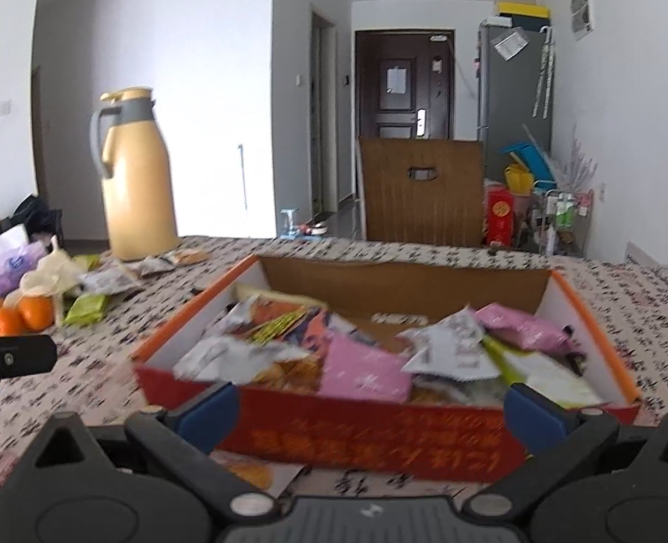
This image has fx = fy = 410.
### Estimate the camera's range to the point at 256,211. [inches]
About 116.8 in.

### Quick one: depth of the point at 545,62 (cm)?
About 240.4 cm.

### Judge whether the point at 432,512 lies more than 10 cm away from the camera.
No.

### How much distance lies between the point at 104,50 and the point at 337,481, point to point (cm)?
About 396.0 cm.

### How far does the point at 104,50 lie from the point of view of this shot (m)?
About 2.831 m.

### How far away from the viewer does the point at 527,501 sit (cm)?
About 5.2 cm.

